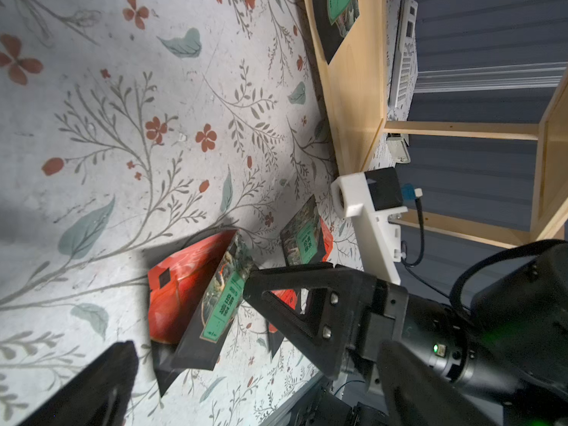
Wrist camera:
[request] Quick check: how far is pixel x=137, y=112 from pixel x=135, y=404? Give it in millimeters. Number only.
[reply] 166
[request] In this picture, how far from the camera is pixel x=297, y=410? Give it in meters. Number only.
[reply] 0.425
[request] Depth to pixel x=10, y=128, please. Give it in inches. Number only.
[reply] 3.2
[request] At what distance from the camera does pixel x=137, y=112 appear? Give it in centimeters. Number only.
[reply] 12.1
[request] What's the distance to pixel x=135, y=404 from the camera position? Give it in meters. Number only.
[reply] 0.156
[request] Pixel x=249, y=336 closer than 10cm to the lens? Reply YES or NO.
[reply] NO
